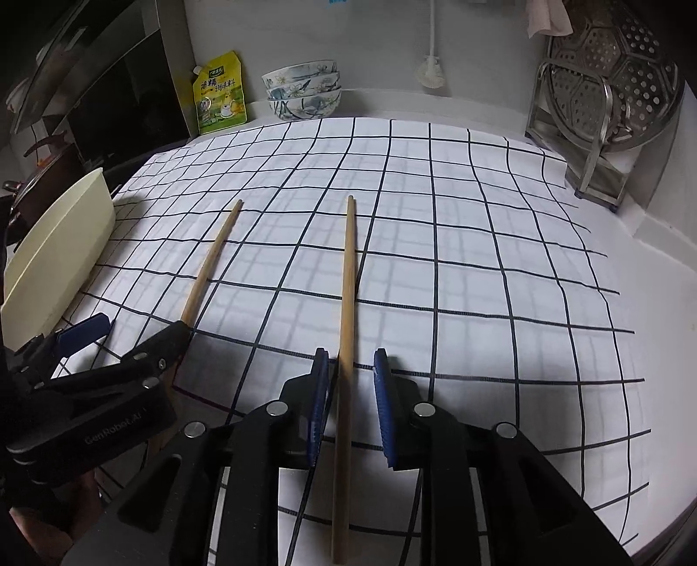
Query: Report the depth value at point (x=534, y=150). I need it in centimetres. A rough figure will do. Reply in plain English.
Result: From where the picture was taken, point (x=534, y=150) is about 22 centimeters away.
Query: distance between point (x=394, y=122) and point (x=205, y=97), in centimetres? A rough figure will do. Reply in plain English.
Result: Straight-line distance, point (x=394, y=122) to point (x=205, y=97): 43 centimeters.
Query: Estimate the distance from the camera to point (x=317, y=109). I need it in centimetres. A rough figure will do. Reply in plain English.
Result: The camera sees point (x=317, y=109) at a depth of 31 centimeters.
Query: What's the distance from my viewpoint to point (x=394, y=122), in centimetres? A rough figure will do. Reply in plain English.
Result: The distance between the lens and point (x=394, y=122) is 27 centimeters.
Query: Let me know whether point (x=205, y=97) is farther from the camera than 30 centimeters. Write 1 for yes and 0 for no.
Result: 1
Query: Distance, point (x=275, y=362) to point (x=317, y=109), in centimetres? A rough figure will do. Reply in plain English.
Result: Measured in 3D, the distance from point (x=275, y=362) to point (x=317, y=109) is 36 centimeters.
